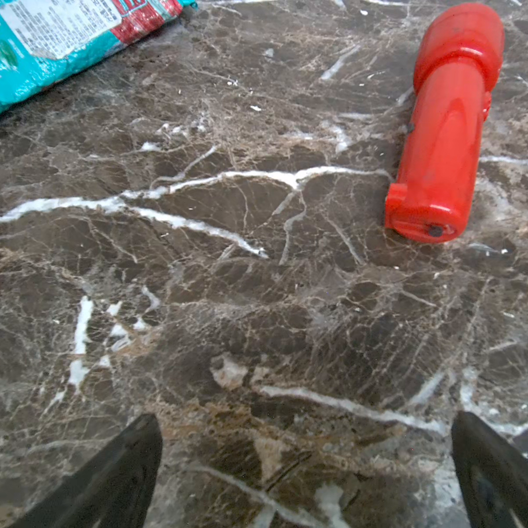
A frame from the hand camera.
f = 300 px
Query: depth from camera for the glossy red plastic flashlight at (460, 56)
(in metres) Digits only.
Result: 0.155
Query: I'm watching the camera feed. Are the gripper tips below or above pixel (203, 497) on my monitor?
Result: above
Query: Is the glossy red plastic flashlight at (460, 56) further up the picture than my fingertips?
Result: yes
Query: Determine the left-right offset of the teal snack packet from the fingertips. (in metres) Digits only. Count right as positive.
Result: -0.179
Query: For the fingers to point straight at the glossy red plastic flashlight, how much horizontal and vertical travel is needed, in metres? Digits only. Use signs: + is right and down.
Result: 0.081, -0.109
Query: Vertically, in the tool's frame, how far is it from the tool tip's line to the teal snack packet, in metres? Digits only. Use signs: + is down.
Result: -0.117
